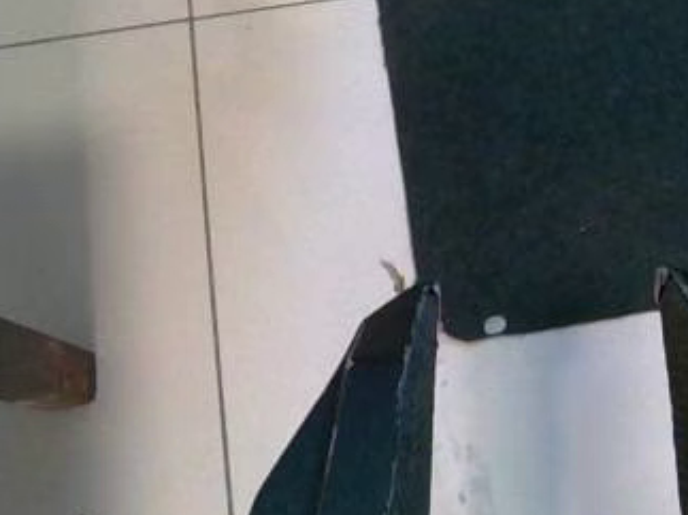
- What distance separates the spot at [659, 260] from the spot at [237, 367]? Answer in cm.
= 34.7
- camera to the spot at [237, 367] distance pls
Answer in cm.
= 71.1
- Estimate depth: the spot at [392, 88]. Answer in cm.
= 76.0
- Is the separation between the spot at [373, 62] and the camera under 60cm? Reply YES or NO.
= NO
